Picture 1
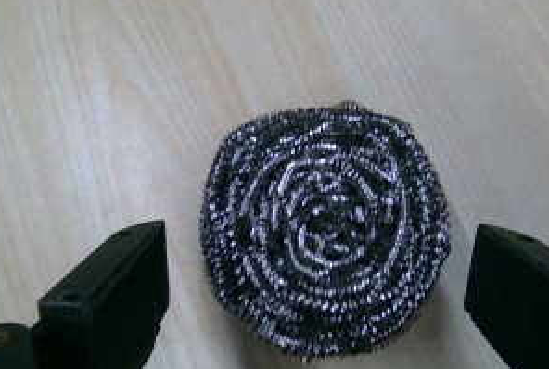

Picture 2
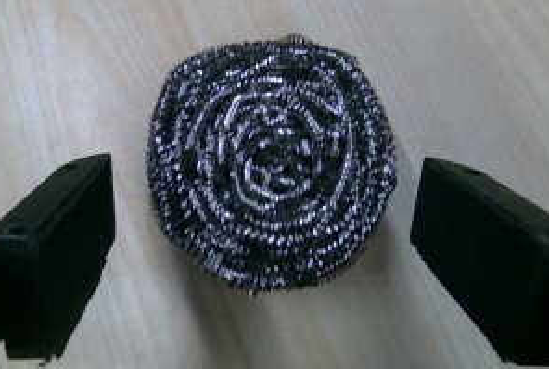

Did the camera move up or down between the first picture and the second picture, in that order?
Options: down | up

down

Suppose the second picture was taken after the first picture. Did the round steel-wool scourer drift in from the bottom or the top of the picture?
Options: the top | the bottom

the bottom

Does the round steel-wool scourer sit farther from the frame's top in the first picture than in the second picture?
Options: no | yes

yes

